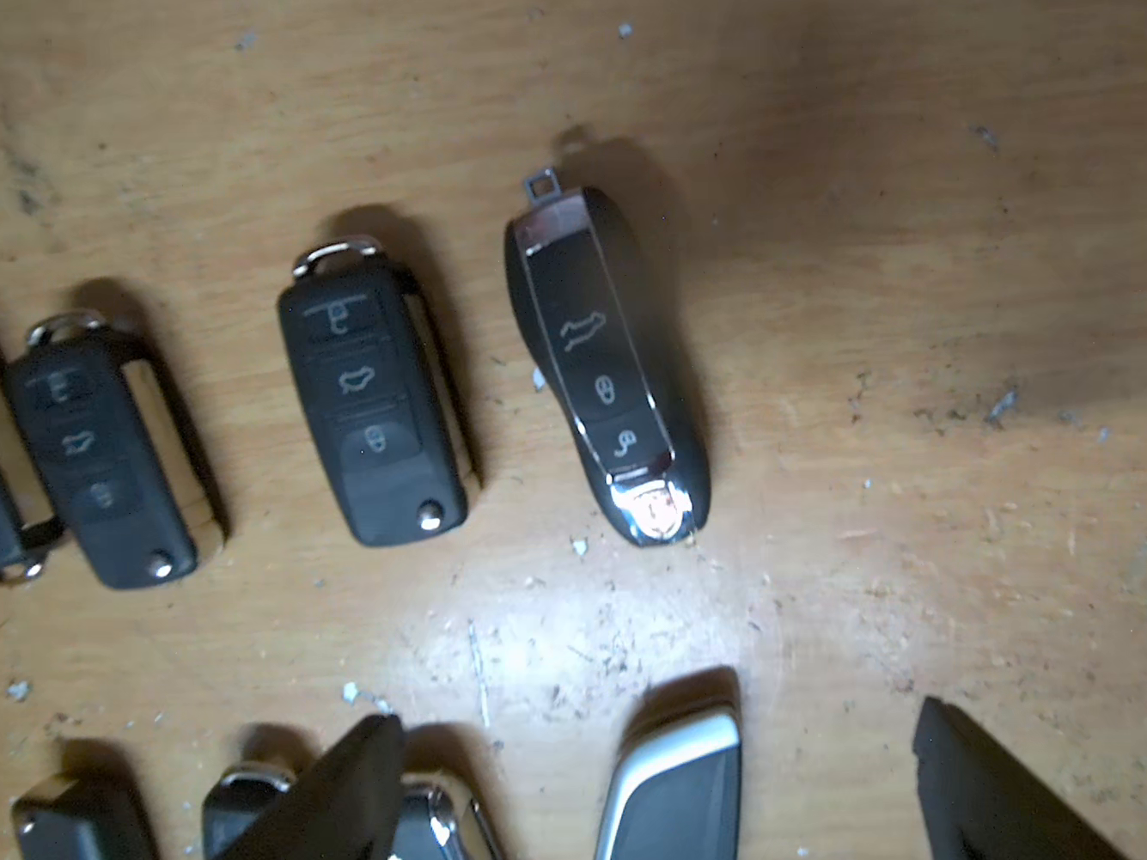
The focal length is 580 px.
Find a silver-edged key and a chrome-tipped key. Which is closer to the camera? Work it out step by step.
Silver-edged key: pixel (667, 820), depth: about 15.3 cm
Chrome-tipped key: pixel (604, 367), depth: about 12.2 cm
Depths: 12.2 < 15.3
Closer: chrome-tipped key
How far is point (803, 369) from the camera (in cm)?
13.7
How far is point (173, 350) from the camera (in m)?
0.153
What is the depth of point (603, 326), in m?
0.121
